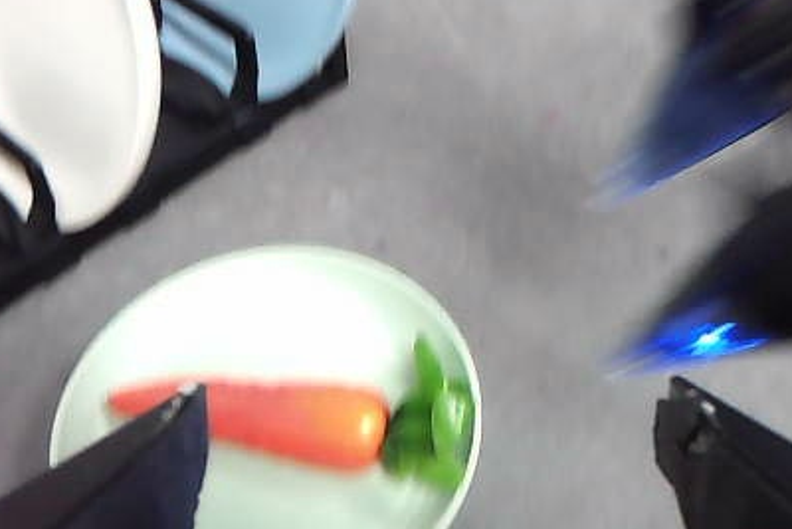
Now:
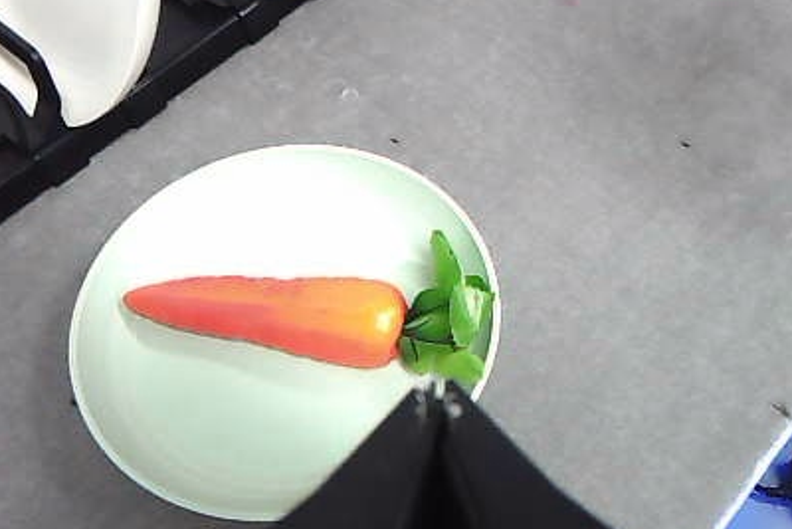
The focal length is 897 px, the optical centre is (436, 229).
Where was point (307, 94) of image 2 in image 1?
[297, 199]
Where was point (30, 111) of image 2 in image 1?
[24, 214]
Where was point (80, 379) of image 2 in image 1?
hidden
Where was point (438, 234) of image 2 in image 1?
[421, 338]
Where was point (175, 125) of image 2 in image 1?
[167, 227]
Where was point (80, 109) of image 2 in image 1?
[74, 214]
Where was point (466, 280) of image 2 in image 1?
[448, 384]
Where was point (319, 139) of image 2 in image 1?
[308, 243]
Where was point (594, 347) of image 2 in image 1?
[575, 454]
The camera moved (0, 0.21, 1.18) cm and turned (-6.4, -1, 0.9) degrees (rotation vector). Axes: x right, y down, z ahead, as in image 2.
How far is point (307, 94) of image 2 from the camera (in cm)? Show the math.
Same point in image 1: (297, 199)
Lens distortion: small
With the camera's turn undone = (297, 199) rotated by (6.4, 1, -0.9) degrees = (310, 100)
Disparity in y = 100 - 94 = 6 px, too small to triangulate
Depth by eye ≈ 53.6 cm
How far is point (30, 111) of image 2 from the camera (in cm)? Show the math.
Same point in image 1: (24, 214)
Lens distortion: small
With the camera's turn undone = (24, 214) rotated by (6.4, 1, -0.9) degrees = (39, 120)
Disparity in x = 39 - 30 = 9 px, too small to triangulate
Depth by eye ≈ 50.4 cm
